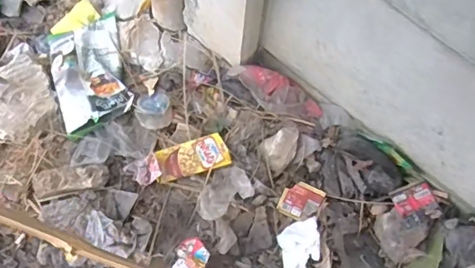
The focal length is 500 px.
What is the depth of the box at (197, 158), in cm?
112.6
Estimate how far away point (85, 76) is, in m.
1.146
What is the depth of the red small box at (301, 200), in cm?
111.3
